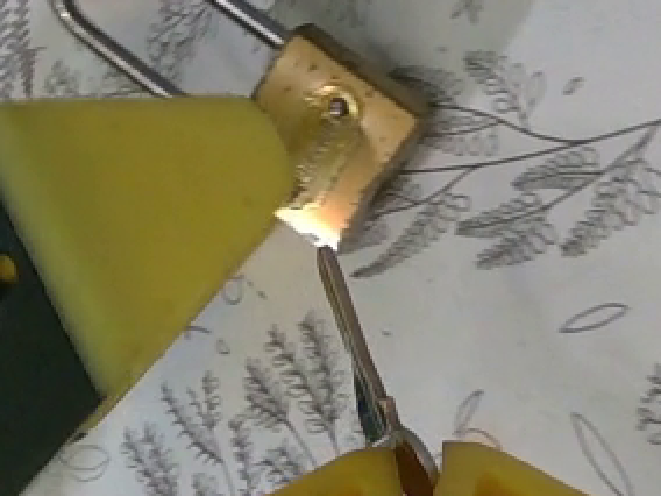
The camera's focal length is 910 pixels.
The spot at pixel <473, 59> and the spot at pixel <282, 280>: which of them is farther from the lens?
My answer is the spot at pixel <282, 280>.
Range to the spot at pixel <487, 250>?
14.0 centimeters or so.
I want to know how far the spot at pixel <273, 264> is from the camera.
Maybe 18.0 centimeters.
For this image, determine the depth of the spot at pixel <287, 157>.
About 14.2 centimeters.
How far is the spot at pixel <320, 150> from me, looking through this camera?
14.6 centimeters or so.
How far back from the lens is the spot at pixel <105, 252>?
10.8 centimeters, roughly.
